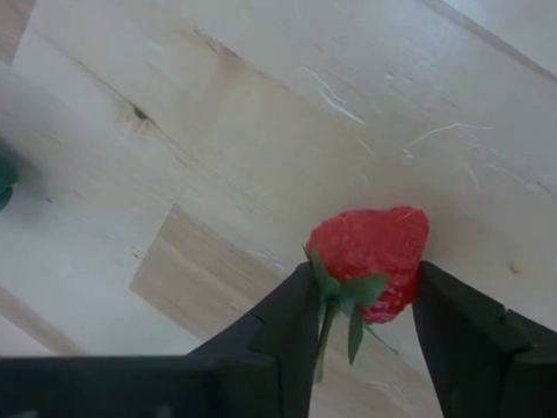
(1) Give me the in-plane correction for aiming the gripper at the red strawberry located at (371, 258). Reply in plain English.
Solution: 0 millimeters right and 11 millimeters up in the gripper's own frame.
